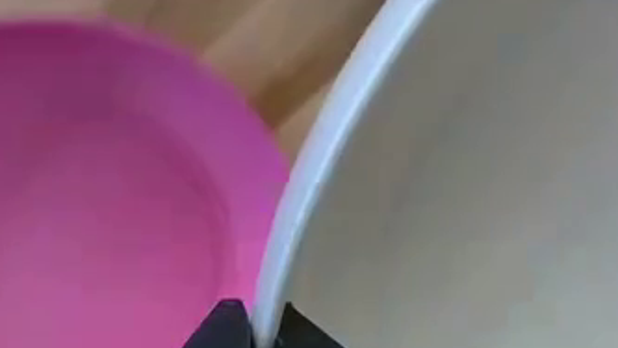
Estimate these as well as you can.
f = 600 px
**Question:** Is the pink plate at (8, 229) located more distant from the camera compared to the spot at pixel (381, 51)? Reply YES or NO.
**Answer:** YES

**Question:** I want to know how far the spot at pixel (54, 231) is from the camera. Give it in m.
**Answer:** About 0.223 meters.

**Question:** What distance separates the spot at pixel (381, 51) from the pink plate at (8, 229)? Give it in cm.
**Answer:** Just about 18.9 centimeters.

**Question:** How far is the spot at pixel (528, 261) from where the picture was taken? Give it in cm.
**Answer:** I'd say 14.5 centimeters.

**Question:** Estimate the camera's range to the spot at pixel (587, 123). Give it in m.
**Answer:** Looks like 0.132 meters.

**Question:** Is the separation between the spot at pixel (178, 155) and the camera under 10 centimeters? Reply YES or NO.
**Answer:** NO

